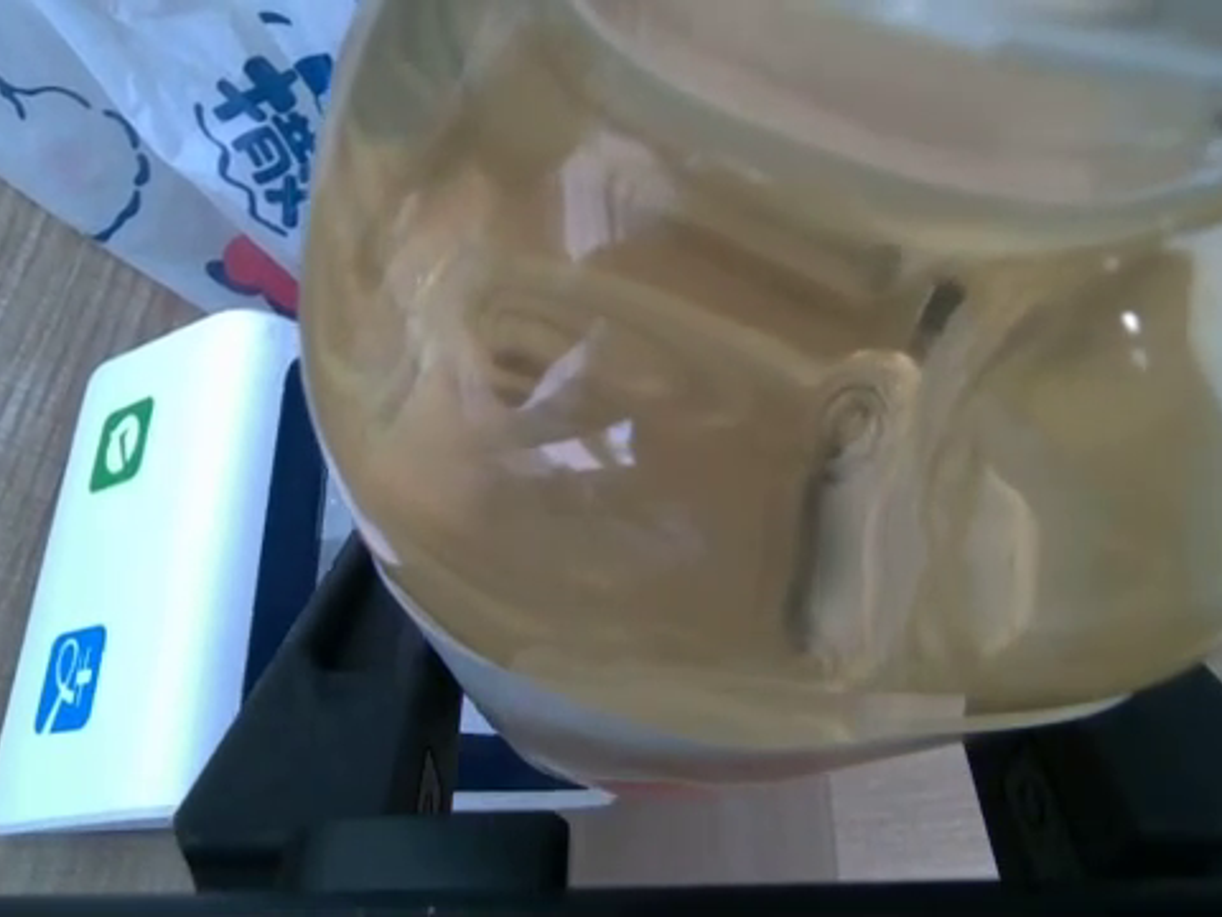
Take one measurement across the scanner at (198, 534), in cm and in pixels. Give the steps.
True size ≈ 9.1 cm
Edge pixels: (125, 828), (255, 311)
Size in the image = sqrt((255 - 125)^2 + (828 - 311)^2) = 533 px
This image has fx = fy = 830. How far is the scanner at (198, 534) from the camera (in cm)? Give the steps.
Depth = focal length * true size / size in the image = 830 * 9.1 / 533 = 14.2 cm
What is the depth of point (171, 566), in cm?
13.6
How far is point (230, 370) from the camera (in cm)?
15.2
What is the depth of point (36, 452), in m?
0.166
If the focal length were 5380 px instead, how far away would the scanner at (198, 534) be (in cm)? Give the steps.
Depth = focal length * true size / size in the image = 5380 * 9.1 / 533 = 91.9 cm
